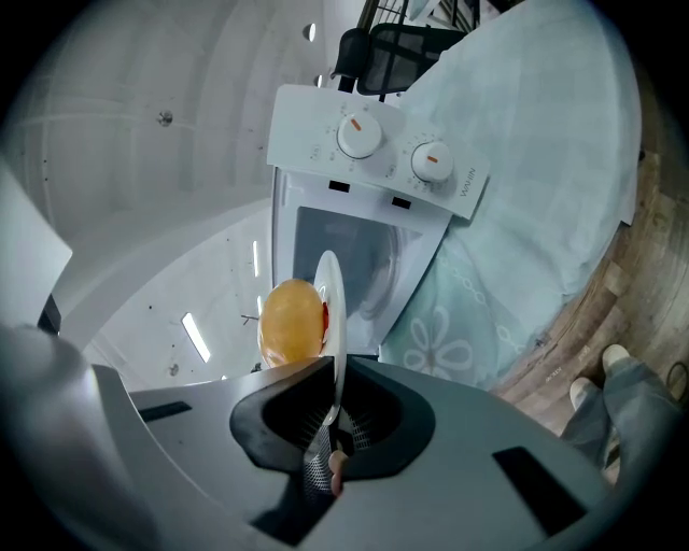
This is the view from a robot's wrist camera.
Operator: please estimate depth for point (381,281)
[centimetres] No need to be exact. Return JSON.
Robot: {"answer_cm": 33}
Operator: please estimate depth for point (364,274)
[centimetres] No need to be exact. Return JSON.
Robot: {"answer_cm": 45}
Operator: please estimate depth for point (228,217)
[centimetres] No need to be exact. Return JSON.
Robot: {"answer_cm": 173}
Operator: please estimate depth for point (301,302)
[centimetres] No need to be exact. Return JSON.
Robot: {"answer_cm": 13}
